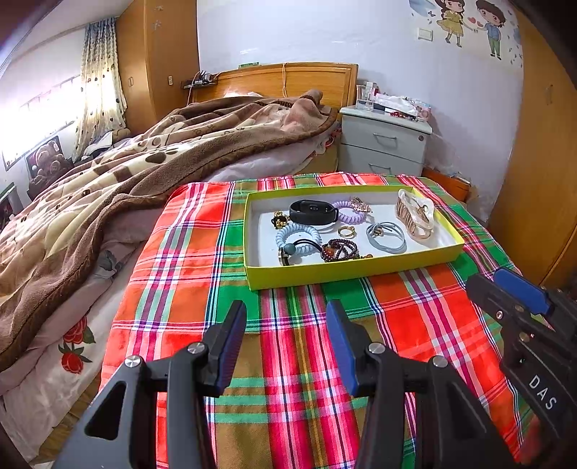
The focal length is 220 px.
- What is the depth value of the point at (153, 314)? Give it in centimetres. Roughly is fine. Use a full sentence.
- The point at (153, 314) appears at a camera distance of 19 centimetres.
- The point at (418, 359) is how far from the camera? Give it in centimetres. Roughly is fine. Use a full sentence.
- In camera coordinates, the point at (418, 359) has a depth of 16 centimetres.
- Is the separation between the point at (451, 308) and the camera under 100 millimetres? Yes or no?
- no
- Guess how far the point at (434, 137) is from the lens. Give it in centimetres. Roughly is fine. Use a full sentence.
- Along the camera's viewing axis, the point at (434, 137) is 86 centimetres out.
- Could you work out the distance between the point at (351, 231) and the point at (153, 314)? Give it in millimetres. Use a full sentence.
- The distance of the point at (351, 231) from the point at (153, 314) is about 259 millimetres.
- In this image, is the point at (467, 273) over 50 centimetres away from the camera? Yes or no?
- no
